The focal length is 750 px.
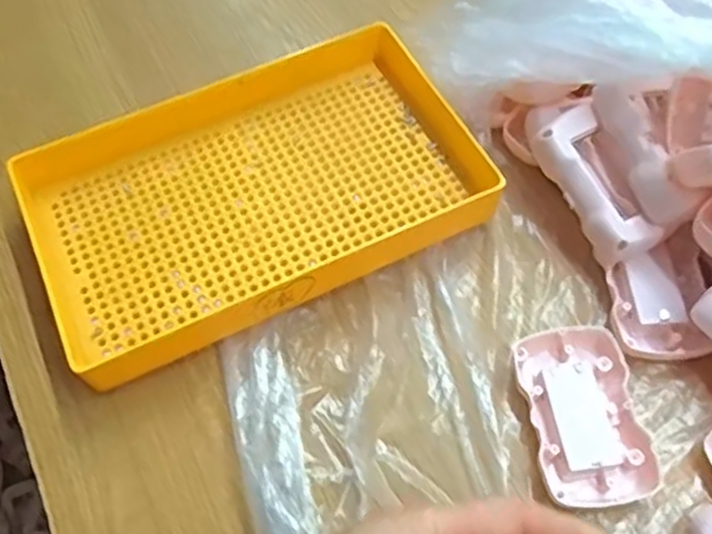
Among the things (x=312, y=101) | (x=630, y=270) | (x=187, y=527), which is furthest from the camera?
(x=312, y=101)

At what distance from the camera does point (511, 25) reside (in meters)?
0.406

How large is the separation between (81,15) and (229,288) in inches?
10.68

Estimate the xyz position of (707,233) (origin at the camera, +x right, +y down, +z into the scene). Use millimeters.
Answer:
(177, -17, 377)

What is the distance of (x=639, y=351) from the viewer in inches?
15.21

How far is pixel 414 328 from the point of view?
1.295 ft

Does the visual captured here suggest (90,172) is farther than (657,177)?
Yes

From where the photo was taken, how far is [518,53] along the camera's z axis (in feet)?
1.362

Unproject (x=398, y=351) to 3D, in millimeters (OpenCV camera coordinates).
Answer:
(22, 44, 387)

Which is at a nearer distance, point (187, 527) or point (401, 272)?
point (187, 527)

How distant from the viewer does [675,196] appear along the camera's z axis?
15.28 inches

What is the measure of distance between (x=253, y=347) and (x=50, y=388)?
10.9 centimetres

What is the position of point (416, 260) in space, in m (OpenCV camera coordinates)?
(0.034, -0.004, 0.419)

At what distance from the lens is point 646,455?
358 millimetres

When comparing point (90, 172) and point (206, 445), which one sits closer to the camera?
point (206, 445)

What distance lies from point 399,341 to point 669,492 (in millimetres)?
148

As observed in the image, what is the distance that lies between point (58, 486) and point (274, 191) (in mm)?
197

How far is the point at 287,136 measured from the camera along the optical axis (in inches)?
18.25

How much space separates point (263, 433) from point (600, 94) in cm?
25.4

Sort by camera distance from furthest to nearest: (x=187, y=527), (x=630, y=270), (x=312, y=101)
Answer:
(x=312, y=101)
(x=630, y=270)
(x=187, y=527)

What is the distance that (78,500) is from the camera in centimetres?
36.4

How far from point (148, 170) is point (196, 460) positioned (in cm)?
18.0

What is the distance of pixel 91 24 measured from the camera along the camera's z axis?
541mm
